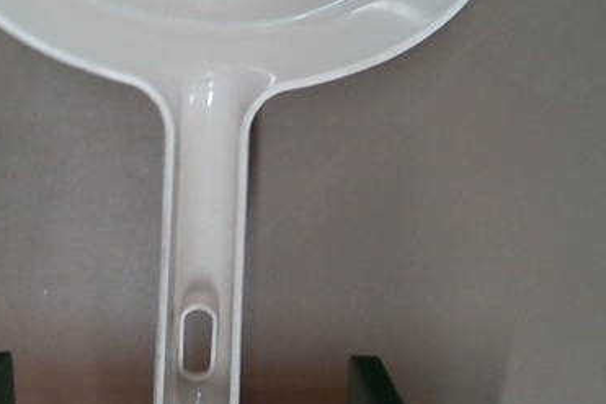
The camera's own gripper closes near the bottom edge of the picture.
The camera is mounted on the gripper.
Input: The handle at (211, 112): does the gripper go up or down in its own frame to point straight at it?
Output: Up.
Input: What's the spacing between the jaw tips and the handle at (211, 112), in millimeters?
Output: Roughly 100 mm.
